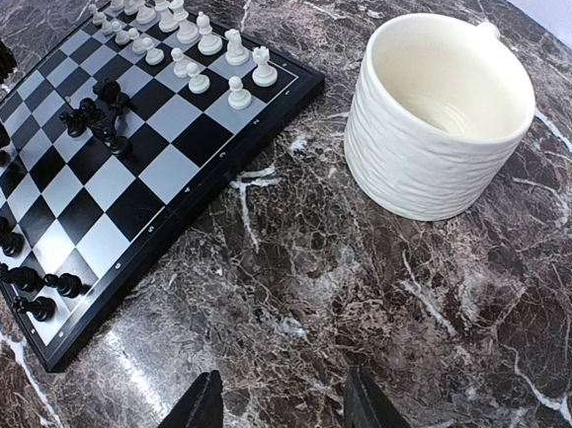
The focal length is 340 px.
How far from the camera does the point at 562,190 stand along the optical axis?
20.1cm

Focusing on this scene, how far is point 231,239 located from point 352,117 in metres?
0.103

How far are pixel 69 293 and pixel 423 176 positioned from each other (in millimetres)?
217

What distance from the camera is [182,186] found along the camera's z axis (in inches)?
8.10

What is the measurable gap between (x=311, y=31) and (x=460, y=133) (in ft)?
0.526

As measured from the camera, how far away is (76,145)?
22.6 cm

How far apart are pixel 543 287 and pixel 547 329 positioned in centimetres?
2.9

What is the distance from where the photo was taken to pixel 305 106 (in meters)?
0.234

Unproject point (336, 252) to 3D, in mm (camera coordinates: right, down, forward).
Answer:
(30, 23, 201)

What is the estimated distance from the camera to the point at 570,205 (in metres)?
0.196

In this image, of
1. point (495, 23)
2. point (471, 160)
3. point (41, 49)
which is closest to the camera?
point (471, 160)

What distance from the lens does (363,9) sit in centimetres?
27.7

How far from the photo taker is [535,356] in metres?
0.165

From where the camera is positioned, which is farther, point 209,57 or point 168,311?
point 209,57

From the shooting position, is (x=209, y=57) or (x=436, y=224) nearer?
(x=436, y=224)

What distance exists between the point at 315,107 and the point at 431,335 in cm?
17.4

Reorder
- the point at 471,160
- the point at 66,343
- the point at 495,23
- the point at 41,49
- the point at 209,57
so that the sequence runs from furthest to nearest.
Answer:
the point at 41,49, the point at 495,23, the point at 209,57, the point at 66,343, the point at 471,160

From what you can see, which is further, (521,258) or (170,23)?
(170,23)

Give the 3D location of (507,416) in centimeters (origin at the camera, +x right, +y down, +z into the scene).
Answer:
(13.9, 12.6, 15.4)

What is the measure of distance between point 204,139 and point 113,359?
0.518 ft

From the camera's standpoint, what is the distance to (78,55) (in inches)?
10.55

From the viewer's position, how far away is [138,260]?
7.55 inches

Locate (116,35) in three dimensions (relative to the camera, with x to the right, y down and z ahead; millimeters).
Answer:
(-166, -176, 271)
